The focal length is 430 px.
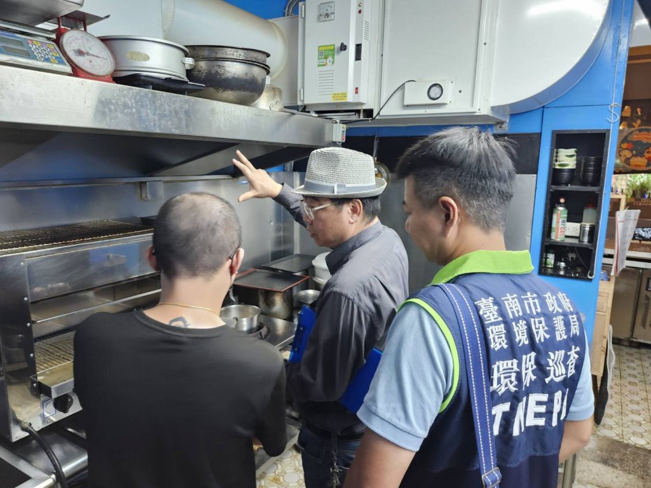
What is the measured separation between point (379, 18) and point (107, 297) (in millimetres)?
1791

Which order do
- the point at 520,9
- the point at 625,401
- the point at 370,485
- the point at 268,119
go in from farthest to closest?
the point at 625,401
the point at 520,9
the point at 268,119
the point at 370,485

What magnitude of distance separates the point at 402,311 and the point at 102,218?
1.43 metres

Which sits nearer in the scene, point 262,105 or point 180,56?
point 180,56

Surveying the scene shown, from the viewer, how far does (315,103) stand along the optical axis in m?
2.19

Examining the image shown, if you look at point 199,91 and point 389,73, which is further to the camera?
point 389,73

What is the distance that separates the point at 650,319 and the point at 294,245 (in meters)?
3.00

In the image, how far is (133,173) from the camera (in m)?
1.81

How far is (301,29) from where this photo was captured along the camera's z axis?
7.13 feet

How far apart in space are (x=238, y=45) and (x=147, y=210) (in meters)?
0.83

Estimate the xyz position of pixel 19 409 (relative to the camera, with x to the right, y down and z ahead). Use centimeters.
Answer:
(-77, 42, 108)

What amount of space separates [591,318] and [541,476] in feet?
6.00

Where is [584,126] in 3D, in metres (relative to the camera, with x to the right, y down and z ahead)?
(1.30, -0.59, 2.16)

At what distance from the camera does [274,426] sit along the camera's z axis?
0.91m

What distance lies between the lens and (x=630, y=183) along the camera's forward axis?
388 centimetres

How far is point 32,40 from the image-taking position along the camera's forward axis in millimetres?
875

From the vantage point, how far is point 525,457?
2.46ft

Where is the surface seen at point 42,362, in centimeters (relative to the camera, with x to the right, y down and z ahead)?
(-82, 35, 126)

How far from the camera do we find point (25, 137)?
1.19m

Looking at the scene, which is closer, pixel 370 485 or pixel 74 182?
pixel 370 485

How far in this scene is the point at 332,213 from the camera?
1.29 meters

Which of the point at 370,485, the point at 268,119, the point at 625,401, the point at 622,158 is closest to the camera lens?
the point at 370,485

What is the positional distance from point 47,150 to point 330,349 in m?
1.18
